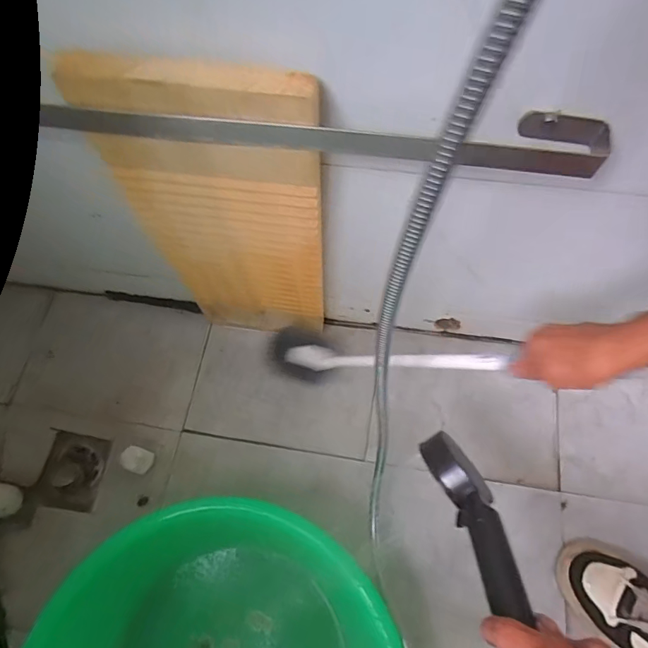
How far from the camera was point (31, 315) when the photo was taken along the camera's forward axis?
31.28 inches

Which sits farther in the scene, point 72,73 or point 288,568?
point 288,568

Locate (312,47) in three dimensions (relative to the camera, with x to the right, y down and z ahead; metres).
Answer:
(-0.020, -0.482, 0.775)

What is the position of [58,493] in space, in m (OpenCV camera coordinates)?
(-0.420, 0.269, 0.705)

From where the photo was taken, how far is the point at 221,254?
0.552 metres

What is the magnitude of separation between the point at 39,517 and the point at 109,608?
18.6cm

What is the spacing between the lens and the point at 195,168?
41.3 cm

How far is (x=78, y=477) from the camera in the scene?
71.7cm

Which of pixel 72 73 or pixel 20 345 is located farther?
pixel 20 345

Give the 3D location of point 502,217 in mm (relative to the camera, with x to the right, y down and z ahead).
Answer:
(189, -113, 472)

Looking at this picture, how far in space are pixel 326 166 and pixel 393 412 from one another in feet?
1.483

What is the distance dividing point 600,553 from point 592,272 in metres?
0.392

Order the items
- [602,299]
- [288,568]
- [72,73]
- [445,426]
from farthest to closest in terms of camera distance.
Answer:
[445,426] → [288,568] → [602,299] → [72,73]

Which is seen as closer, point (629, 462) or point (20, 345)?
point (629, 462)

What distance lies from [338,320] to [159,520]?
407mm

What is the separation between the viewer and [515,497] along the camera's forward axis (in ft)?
2.224

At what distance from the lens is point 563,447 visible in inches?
27.42

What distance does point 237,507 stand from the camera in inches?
21.79

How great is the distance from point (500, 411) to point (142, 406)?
593mm

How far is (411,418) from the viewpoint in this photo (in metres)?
0.742

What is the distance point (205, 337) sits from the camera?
765mm

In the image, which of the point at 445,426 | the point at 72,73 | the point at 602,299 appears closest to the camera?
the point at 72,73

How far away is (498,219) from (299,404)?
41.9 cm
